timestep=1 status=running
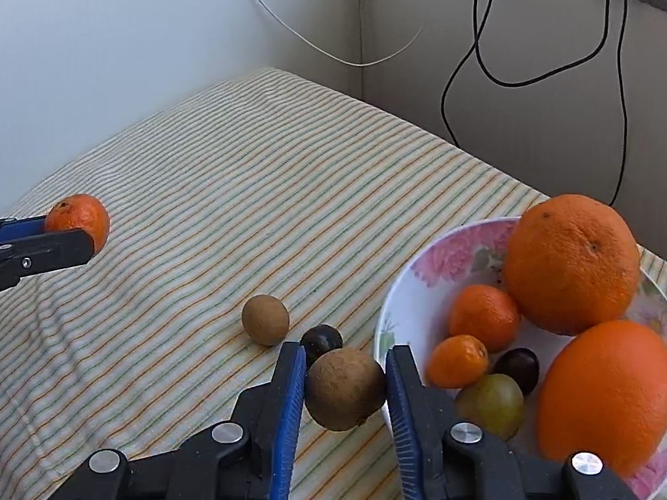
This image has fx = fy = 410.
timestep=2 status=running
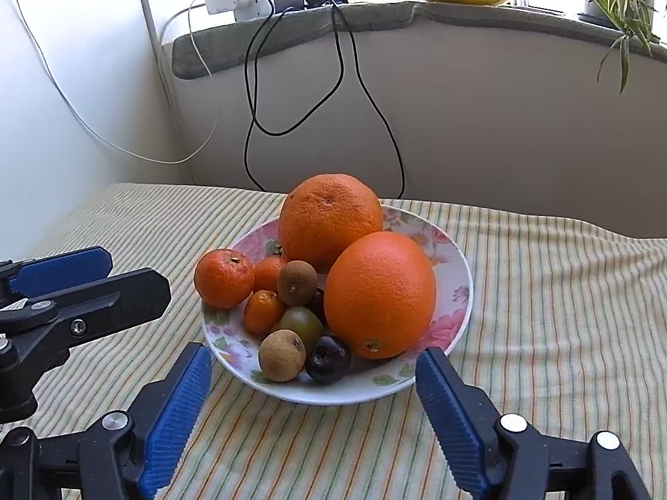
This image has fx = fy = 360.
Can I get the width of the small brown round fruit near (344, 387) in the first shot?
1.0 inches.
